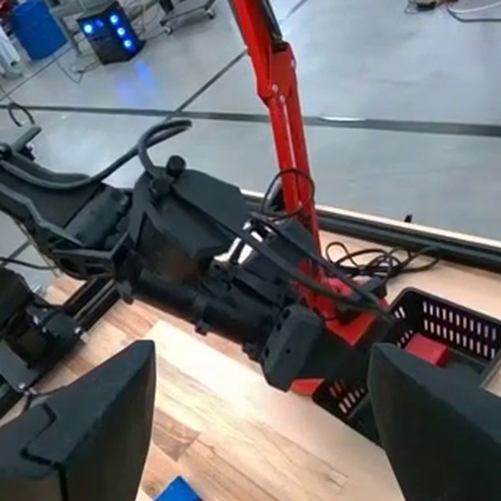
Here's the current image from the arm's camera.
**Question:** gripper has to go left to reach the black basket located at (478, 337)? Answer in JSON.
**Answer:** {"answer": false}

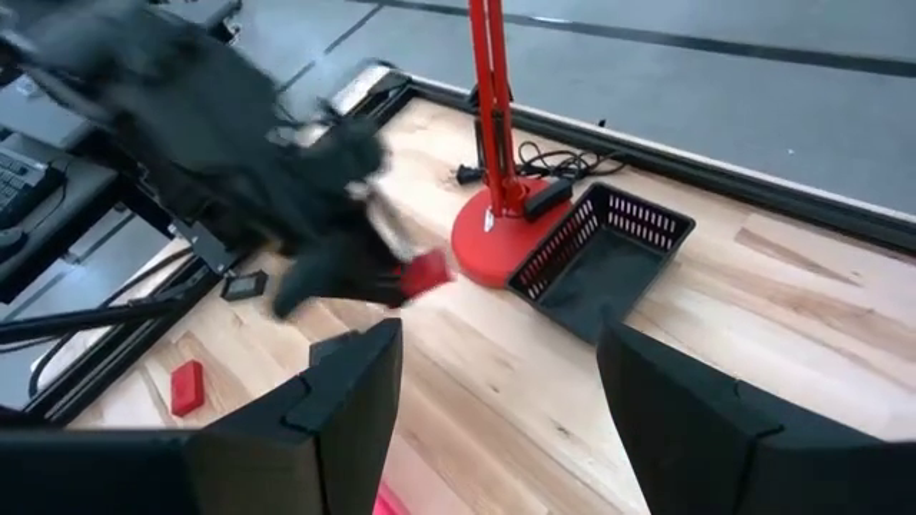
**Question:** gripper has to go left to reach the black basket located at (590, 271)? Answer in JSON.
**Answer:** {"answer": false}

